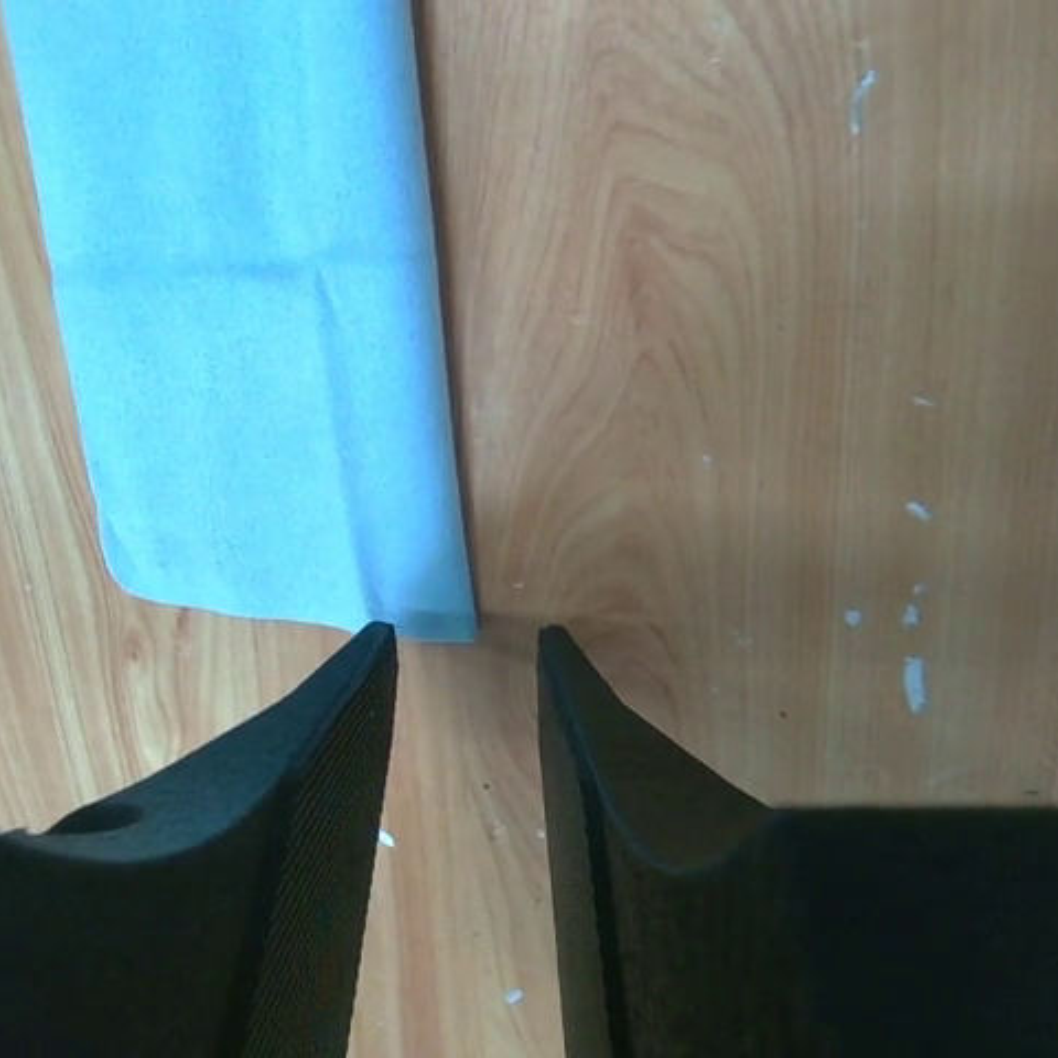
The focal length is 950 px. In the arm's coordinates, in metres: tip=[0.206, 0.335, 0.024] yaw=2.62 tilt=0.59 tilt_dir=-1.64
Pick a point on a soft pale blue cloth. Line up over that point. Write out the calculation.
Soft pale blue cloth: at (219, 115)
Going straight down, the gripper lands at: (474, 633)
Offset right in the image ~ -0.038 m
Offset up in the image ~ 0.078 m
Image right, in the arm's axes = (cos(yaw), sin(yaw)) = (cos(2.62), sin(2.62)) = (-0.867, 0.498)
Image up, in the arm's axes = (-sin(yaw), cos(yaw)) = (-0.498, -0.867)
Move = offset right * image right + offset up * image up = -0.038 * (-0.867, 0.498) + 0.078 * (-0.498, -0.867) = (-0.006, -0.087) m
Target = tip + move = (0.206, 0.335) + (-0.006, -0.087) = (0.200, 0.248) m
Length of the move = sqrt((-0.006)**2 + (-0.087)**2) = 0.087 m
Lined up before the move (within 0.02 m)? 0.087 >= 0.02, so no
